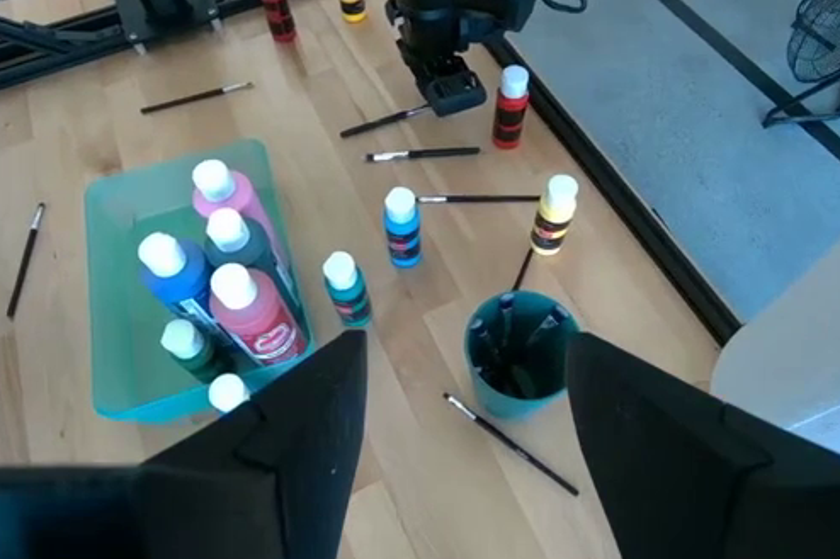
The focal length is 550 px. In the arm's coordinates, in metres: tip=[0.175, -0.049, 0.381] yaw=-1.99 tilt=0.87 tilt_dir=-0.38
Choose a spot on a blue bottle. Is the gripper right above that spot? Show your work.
Blue bottle: at (402, 213)
Going straight down, the gripper lands at: (455, 519)
Gap right in the picture ≈ -0.042 m
Gap up in the picture ≈ 0.242 m
Picture right, in the arm's axes = (cos(yaw), sin(yaw)) = (cos(-1.99), sin(-1.99)) = (-0.407, -0.913)
Picture up, in the arm's axes = (-sin(yaw), cos(yaw)) = (0.913, -0.407)
Move = gap right × picture right + gap up × picture up = -0.042 × (-0.407, -0.913) + 0.242 × (0.913, -0.407) = (0.238, -0.060) m
New position = tip + move = (0.175, -0.049) + (0.238, -0.060) = (0.413, -0.109) m
Length of the move = √(0.238² + (-0.060)²) = 0.245 m
Lined up (within 0.02 m)? 0.245 ≥ 0.02, so no
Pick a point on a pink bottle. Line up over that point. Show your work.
Pink bottle: at (250, 313)
Going straight down, the gripper lands at: (455, 519)
Gap right in the picture ≈ -0.146 m
Gap up in the picture ≈ 0.124 m
Picture right, in the arm's axes = (cos(yaw), sin(yaw)) = (cos(-1.99), sin(-1.99)) = (-0.407, -0.913)
Picture up, in the arm's axes = (-sin(yaw), cos(yaw)) = (0.913, -0.407)
Move = gap right × picture right + gap up × picture up = -0.146 × (-0.407, -0.913) + 0.124 × (0.913, -0.407) = (0.173, 0.083) m
New position = tip + move = (0.175, -0.049) + (0.173, 0.083) = (0.348, 0.034) m
Length of the move = √(0.173² + 0.083²) = 0.192 m
Lined up already (within 0.02 m)? 0.192 ≥ 0.02, so no
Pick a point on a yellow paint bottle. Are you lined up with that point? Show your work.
Yellow paint bottle: at (556, 206)
Going straight down, the gripper lands at: (455, 519)
Gap right in the picture ≈ 0.097 m
Gap up in the picture ≈ 0.254 m
Picture right, in the arm's axes = (cos(yaw), sin(yaw)) = (cos(-1.99), sin(-1.99)) = (-0.407, -0.913)
Picture up, in the arm's axes = (-sin(yaw), cos(yaw)) = (0.913, -0.407)
Move = gap right × picture right + gap up × picture up = 0.097 × (-0.407, -0.913) + 0.254 × (0.913, -0.407) = (0.192, -0.192) m
New position = tip + move = (0.175, -0.049) + (0.192, -0.192) = (0.367, -0.241) m
Length of the move = √(0.192² + (-0.192)²) = 0.272 m
Lined up (within 0.02 m)? 0.272 ≥ 0.02, so no
